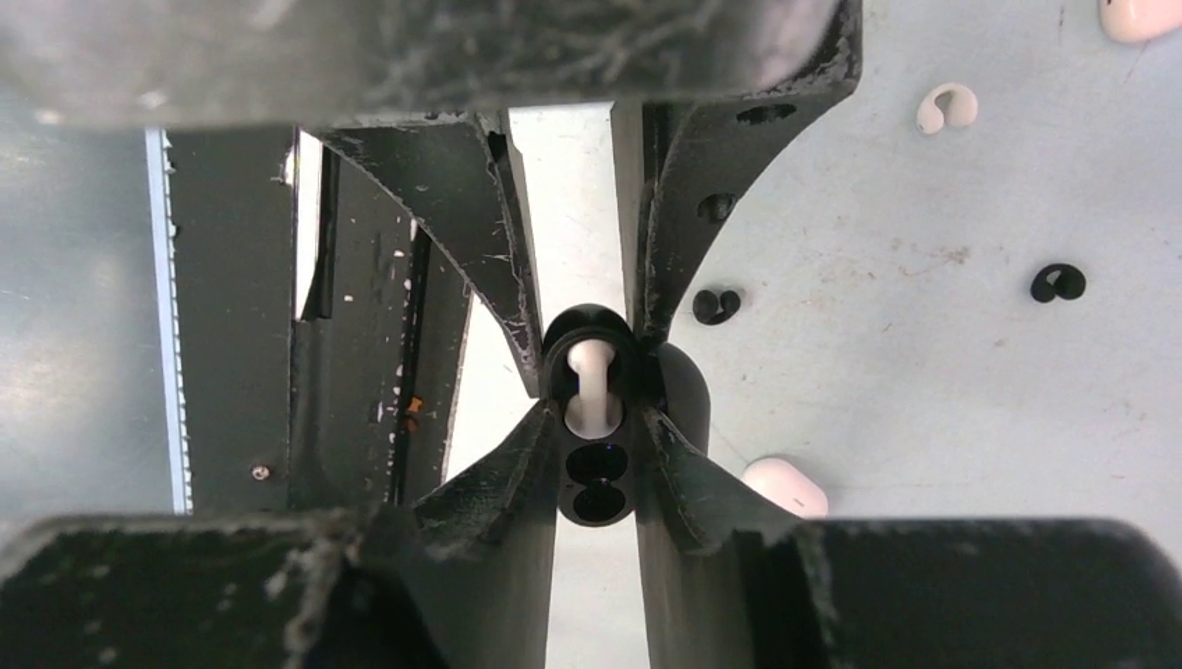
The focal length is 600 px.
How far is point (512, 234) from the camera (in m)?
0.113
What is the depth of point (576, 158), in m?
0.304
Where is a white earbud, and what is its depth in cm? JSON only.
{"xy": [962, 98], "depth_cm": 29.7}
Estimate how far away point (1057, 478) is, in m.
0.422
